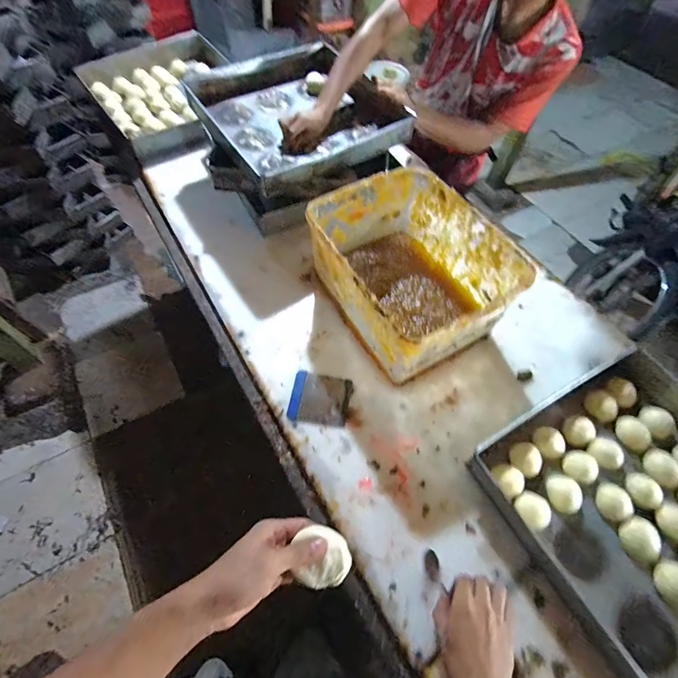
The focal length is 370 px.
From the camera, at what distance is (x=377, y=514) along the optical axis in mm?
613

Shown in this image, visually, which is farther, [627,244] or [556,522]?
[627,244]

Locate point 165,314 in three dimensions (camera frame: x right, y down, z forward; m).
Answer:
(-0.858, -0.122, 1.848)

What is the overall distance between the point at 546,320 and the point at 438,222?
0.325 m

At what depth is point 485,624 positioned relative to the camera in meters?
0.463

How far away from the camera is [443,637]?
0.482 m

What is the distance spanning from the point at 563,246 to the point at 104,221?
256.4 cm

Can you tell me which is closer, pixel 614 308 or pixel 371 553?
pixel 371 553

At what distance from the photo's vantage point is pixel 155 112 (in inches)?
45.28

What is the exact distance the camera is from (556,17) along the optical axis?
83.4 centimetres

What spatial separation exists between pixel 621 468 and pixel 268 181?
2.733ft

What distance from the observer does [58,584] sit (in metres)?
1.290

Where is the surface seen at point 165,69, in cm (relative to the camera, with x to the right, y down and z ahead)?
(-56.3, -87.5, 121.2)

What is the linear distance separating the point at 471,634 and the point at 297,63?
1.261 metres

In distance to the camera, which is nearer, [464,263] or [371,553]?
[371,553]

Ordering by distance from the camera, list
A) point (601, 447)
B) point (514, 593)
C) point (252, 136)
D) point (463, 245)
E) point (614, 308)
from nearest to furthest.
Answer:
point (514, 593), point (601, 447), point (463, 245), point (252, 136), point (614, 308)

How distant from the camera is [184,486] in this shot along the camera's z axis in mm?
1504

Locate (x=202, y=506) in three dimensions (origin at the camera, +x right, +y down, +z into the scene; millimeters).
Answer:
(-543, 664, 1483)

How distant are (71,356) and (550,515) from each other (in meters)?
1.947

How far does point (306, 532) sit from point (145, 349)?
1.643 meters

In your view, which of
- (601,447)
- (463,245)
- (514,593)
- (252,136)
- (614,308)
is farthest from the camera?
(614,308)

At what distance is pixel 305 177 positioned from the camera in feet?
2.648

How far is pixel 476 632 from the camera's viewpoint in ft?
1.480
